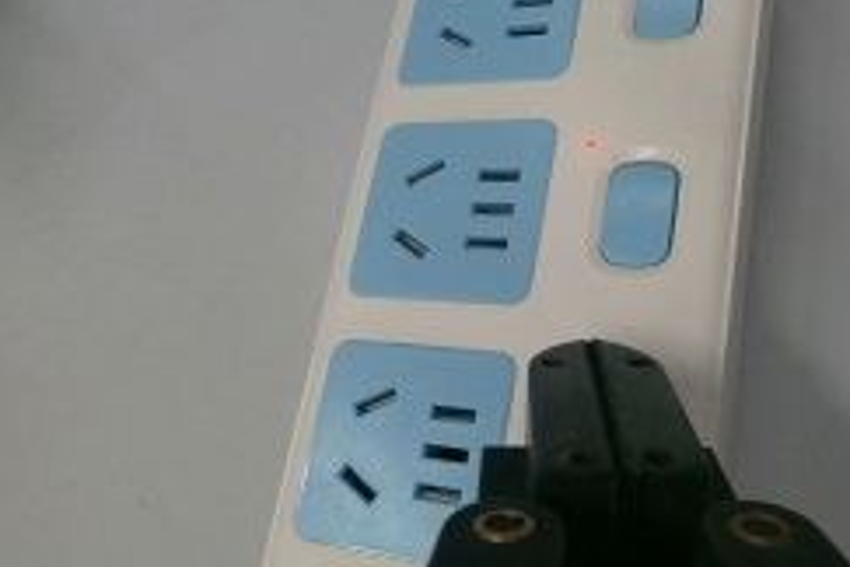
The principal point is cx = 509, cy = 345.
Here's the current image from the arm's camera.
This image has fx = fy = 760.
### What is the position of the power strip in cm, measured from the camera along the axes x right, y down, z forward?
[0.6, -1.8, 12.5]

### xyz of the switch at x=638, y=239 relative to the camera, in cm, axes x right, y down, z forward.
[2.0, -1.7, 11.9]

